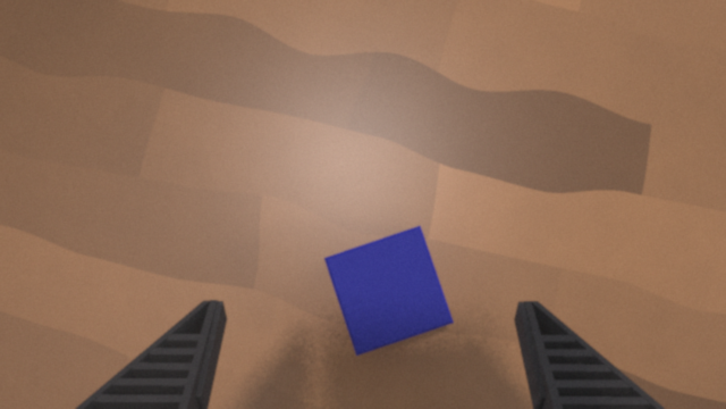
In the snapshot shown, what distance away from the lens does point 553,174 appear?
267 mm

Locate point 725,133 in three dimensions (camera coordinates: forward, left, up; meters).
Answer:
(0.267, -0.156, 0.030)

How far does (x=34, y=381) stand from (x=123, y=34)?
0.154 meters

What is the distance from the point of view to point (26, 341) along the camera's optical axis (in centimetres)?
26.6

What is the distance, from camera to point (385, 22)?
273mm

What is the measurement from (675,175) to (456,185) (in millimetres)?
94

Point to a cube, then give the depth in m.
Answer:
(388, 290), 0.228 m

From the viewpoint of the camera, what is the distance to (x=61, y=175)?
10.64 inches

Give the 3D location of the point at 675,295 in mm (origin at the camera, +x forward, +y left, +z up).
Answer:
(263, -132, -39)

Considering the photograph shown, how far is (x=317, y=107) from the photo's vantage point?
0.888ft

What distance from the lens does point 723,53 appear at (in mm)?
270

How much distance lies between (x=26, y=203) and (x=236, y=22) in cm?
12.0

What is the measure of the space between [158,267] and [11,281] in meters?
0.063

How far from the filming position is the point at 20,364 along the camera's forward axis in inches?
10.44

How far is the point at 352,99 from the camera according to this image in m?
0.271
